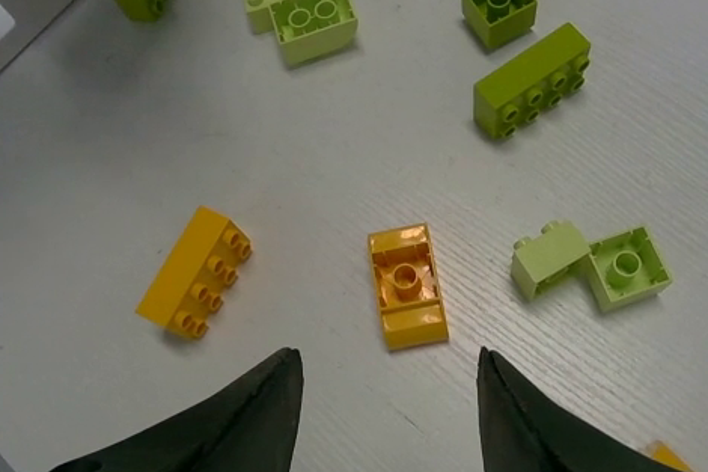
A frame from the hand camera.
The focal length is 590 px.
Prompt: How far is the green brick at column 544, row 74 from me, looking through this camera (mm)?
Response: 306

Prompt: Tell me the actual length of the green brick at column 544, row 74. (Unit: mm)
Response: 70

